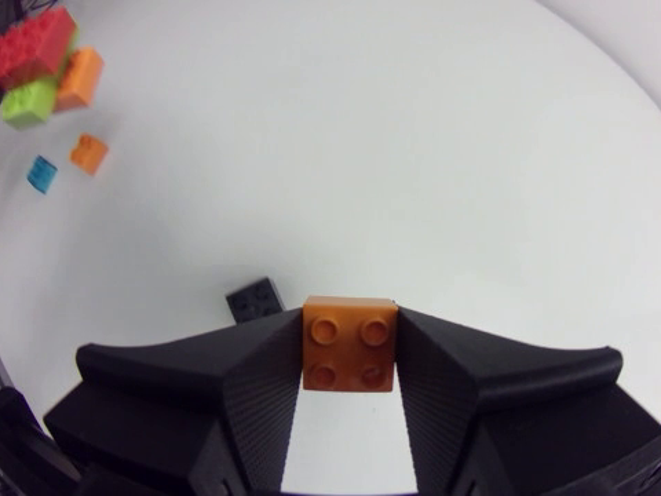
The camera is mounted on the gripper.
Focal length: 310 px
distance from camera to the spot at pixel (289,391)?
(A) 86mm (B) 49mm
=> A
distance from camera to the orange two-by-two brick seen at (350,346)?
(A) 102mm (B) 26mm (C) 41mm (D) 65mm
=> A
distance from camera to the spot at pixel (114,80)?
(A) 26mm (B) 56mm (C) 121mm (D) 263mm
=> D
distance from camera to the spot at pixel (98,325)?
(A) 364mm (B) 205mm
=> B
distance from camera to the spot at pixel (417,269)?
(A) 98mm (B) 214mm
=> B
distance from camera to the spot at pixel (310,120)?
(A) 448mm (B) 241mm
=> B
